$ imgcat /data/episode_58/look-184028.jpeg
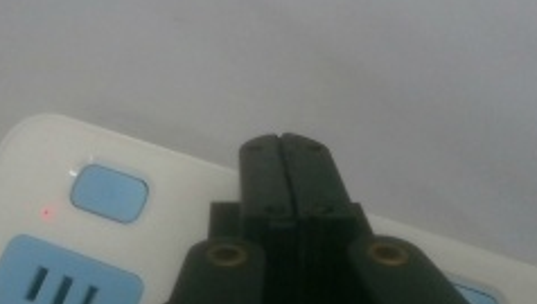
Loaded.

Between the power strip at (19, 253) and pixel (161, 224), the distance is 0.034 m.
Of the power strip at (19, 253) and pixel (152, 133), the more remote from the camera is pixel (152, 133).
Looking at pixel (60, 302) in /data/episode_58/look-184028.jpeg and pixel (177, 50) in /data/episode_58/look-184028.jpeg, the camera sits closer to pixel (60, 302) in /data/episode_58/look-184028.jpeg.
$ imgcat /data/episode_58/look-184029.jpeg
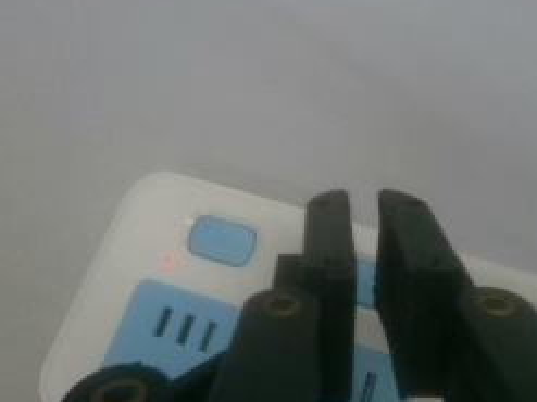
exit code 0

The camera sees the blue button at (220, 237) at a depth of 0.134 m.
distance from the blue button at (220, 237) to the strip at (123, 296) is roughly 0.030 m
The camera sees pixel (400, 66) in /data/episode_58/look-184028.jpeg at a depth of 0.171 m.
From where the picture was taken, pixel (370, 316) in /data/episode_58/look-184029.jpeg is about 0.121 m away.
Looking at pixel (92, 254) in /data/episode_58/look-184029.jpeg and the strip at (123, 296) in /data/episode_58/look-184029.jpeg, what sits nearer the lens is the strip at (123, 296) in /data/episode_58/look-184029.jpeg.
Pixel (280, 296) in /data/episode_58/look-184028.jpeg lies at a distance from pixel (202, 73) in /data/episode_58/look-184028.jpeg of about 0.101 m.
